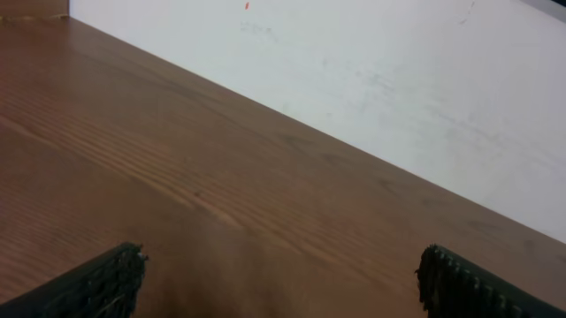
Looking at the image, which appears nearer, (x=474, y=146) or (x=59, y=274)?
(x=59, y=274)

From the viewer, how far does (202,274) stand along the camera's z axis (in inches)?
10.17

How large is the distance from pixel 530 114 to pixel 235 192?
0.578m

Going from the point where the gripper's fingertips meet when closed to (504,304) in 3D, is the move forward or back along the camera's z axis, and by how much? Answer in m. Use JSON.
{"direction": "back", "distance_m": 0.032}

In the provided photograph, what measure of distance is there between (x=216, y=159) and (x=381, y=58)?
1.187 feet

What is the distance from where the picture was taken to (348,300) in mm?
297

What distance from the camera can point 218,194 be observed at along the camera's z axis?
348 mm

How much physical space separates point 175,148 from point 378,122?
40.2cm

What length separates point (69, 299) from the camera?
0.064 m

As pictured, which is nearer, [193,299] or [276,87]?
[193,299]

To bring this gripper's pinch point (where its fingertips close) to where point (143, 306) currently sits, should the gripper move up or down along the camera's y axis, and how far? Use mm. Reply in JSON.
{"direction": "down", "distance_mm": 79}

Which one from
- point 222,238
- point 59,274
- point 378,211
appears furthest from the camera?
point 378,211

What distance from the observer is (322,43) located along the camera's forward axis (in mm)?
540

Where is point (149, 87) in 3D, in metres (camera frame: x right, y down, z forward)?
(-0.233, -0.125, 0.491)

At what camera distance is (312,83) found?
0.576 meters

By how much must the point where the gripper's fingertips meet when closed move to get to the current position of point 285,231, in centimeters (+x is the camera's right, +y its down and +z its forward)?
(0.1, 5.2, 24.7)

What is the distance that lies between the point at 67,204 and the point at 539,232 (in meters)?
0.885

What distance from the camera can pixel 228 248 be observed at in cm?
29.1

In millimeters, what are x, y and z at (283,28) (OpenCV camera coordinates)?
(-3, -246, 538)

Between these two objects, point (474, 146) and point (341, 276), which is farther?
point (474, 146)

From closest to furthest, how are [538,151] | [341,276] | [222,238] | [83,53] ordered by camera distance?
[222,238]
[341,276]
[83,53]
[538,151]

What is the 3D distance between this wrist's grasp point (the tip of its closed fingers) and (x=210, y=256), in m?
0.203

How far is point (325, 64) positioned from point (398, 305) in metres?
0.424

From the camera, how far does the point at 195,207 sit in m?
0.319

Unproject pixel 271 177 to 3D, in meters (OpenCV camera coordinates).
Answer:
(-0.020, 0.026, 0.418)

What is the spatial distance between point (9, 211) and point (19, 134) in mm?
111

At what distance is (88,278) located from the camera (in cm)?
7.0
